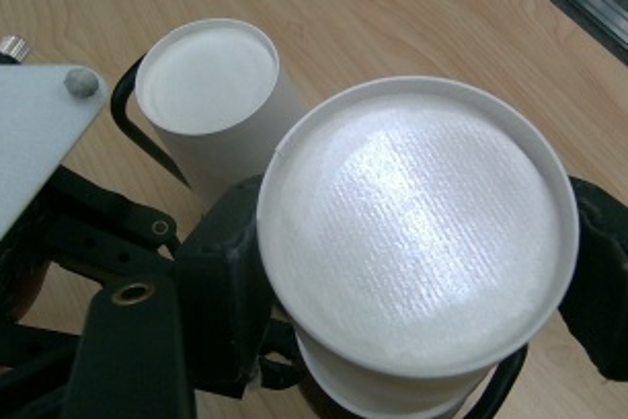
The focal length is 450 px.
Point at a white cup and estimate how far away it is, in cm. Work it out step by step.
Position in the image: (220, 103)
Edges: (161, 137), (279, 63)
Apparent span = sqrt((279 - 161)^2 + (137 - 63)^2) = 139 px
Physical span: about 5.1 cm
Distance = focal length * physical span / apparent span = 450 * 5.1 / 139 = 16.5 cm
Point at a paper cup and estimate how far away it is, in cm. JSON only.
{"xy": [417, 208], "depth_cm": 7.5}
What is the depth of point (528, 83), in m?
0.34
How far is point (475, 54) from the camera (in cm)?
35.3
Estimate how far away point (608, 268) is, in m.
0.07
